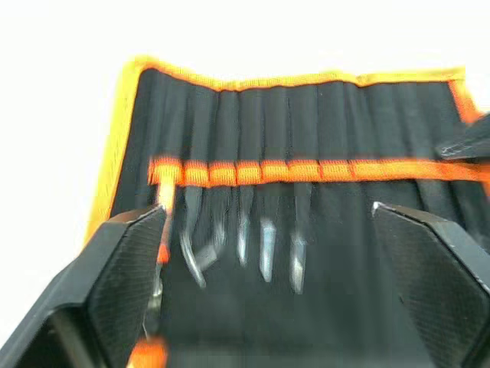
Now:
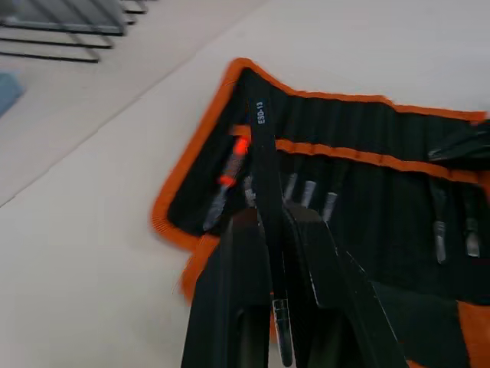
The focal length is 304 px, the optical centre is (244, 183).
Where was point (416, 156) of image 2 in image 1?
[396, 148]
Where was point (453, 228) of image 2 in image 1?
hidden
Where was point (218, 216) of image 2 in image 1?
[157, 311]
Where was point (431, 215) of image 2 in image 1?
hidden
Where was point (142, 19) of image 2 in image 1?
out of view
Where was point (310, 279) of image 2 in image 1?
on the gripper
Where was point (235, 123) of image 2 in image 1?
[150, 158]
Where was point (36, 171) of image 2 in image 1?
out of view
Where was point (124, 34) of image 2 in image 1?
out of view
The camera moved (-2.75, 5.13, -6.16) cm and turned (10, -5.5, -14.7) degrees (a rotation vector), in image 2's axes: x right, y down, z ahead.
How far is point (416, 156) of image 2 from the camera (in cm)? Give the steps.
Same point in image 1: (396, 148)
Lens distortion: small
Corrected for the turn = (396, 148) rotated by (-10, 5.5, 14.7) degrees = (433, 246)
Disparity in y = 246 - 156 = 90 px
Pixels from centre = 246 - 183 = 63 px
Depth = (focal length × move down - pixels from centre × move ahead) / disparity = (304 × 5.13 - 63 × (-6.16)) / 90 = (1559.52 - (-388.08)) / 90 = 1947.6 / 90 = 21.6 cm
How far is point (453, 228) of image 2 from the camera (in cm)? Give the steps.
Same point in image 1: hidden, so can't triangulate
Estimated depth ≈ 18.0 cm
